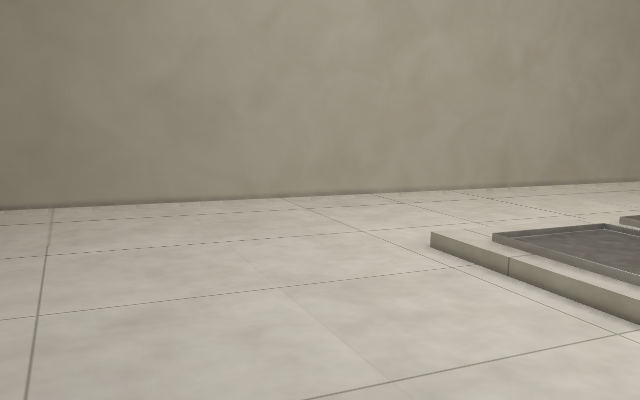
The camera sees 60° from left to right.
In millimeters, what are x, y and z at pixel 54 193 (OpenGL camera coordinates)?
(-1314, 32, -2728)

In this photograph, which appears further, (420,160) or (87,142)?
(420,160)

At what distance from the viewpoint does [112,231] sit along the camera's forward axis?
2.229 m

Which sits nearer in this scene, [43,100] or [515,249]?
[515,249]

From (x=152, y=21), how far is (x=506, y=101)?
7.824 feet

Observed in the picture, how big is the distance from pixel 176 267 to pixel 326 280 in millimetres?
481

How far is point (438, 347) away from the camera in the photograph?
1.160 m

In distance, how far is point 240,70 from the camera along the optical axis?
3.023 meters

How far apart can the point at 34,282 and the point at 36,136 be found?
136.0cm

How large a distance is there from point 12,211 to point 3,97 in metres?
0.537

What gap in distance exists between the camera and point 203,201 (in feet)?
9.973

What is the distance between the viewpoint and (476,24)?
11.890ft

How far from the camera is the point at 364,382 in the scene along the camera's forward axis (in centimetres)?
100.1

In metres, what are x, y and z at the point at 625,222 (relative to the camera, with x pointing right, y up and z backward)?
(1.250, -0.092, -2.255)

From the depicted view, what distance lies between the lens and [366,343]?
117.4 cm

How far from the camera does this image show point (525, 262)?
5.358ft

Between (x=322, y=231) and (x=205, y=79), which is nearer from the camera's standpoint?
(x=322, y=231)

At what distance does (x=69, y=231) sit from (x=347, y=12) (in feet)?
6.487

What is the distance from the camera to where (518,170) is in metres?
3.957

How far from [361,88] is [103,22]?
4.836 feet

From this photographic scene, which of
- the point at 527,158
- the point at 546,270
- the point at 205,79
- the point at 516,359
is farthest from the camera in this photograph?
the point at 527,158

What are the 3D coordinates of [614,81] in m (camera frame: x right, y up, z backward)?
(2.259, 0.909, -4.228)

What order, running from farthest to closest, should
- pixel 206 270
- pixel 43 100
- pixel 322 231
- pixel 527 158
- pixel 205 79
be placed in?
pixel 527 158, pixel 205 79, pixel 43 100, pixel 322 231, pixel 206 270
